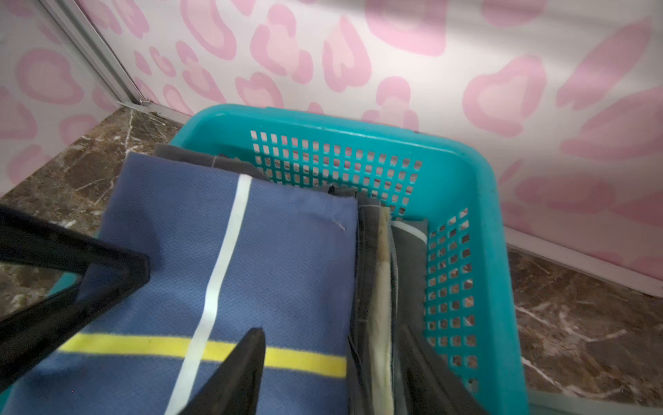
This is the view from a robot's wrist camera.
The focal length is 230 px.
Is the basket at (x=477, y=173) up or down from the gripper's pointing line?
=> Up.
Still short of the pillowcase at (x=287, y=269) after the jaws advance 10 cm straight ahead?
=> No.
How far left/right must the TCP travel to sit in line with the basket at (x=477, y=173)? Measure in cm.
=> Right: 11.3 cm.
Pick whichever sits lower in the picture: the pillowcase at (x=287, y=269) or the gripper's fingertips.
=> The gripper's fingertips.
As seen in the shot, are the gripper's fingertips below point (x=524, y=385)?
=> No.
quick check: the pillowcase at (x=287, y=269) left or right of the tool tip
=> Left.
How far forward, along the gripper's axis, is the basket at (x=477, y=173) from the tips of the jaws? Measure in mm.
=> Around 109 mm.
